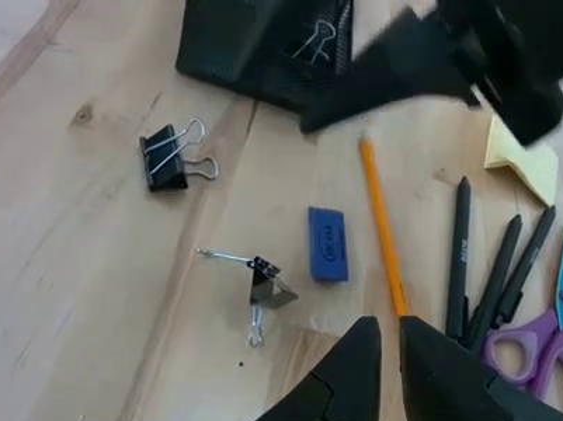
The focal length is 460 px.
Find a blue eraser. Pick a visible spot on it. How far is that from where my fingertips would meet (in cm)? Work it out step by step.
Where the fingertips would meet: pixel (391, 337), depth ≈ 11.0 cm
Blue eraser: pixel (327, 242), depth ≈ 26.0 cm
Ahead = object depth − fingertip depth = 26.0 − 11.0 = 15.0 cm
Right of the fingertips ≈ -2.2 cm
Down from the fingertips ≈ -2.8 cm
Distance = √(ahead² + right² + down²) = √(15.0² + (-2.2)² + (-2.8)²) = 15.4 cm
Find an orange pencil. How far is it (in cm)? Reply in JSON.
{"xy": [383, 230], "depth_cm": 28.6}
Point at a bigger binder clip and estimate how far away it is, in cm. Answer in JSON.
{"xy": [170, 152], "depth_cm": 24.2}
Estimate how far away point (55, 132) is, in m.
0.233
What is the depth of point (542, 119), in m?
0.199
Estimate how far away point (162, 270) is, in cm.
22.0
